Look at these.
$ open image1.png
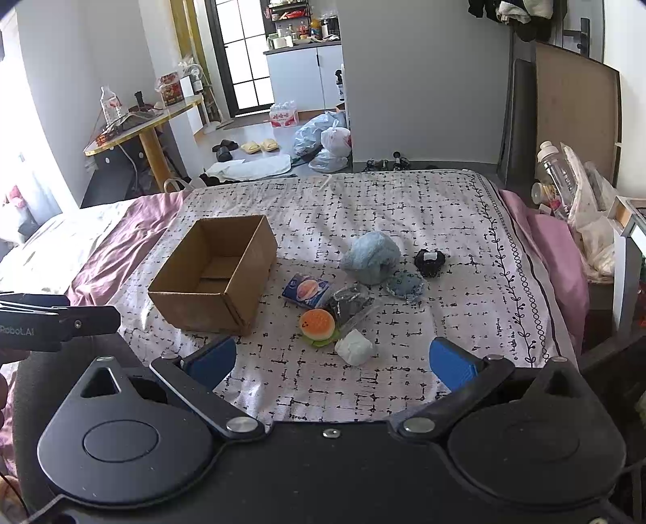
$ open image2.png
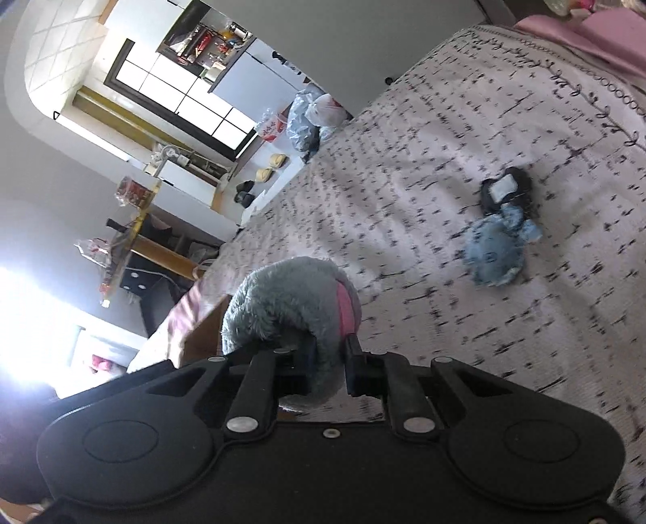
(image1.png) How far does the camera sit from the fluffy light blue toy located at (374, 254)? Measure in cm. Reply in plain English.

The camera is separated from the fluffy light blue toy located at (374, 254) by 45.6 cm.

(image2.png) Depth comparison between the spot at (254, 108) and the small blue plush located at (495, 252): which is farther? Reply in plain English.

Given the spot at (254, 108) and the small blue plush located at (495, 252), the farther one from the lens is the spot at (254, 108).

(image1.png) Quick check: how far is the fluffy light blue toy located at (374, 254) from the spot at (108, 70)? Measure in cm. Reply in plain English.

The distance from the fluffy light blue toy located at (374, 254) to the spot at (108, 70) is 199.9 cm.

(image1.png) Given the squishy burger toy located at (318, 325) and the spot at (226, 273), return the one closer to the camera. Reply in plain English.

Comparing how far the squishy burger toy located at (318, 325) and the spot at (226, 273) are from the camera, the nearer is the squishy burger toy located at (318, 325).

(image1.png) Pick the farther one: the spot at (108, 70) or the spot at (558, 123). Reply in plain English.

Depth comparison of the spot at (108, 70) and the spot at (558, 123): the farther is the spot at (108, 70).

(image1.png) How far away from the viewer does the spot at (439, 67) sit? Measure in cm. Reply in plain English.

From the look of it, the spot at (439, 67) is 122.3 cm from the camera.

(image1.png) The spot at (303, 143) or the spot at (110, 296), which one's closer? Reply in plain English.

Between the spot at (110, 296) and the spot at (303, 143), the one more in the foreground is the spot at (110, 296).

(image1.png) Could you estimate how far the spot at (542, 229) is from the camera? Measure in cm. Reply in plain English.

The spot at (542, 229) lies at roughly 53.0 cm from the camera.

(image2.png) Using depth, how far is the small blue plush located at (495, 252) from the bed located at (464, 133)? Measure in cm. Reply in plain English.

From the small blue plush located at (495, 252) to the bed located at (464, 133) it is 16.3 cm.

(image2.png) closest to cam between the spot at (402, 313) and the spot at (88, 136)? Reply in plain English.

Of the spot at (402, 313) and the spot at (88, 136), the lower depth value goes to the spot at (402, 313).

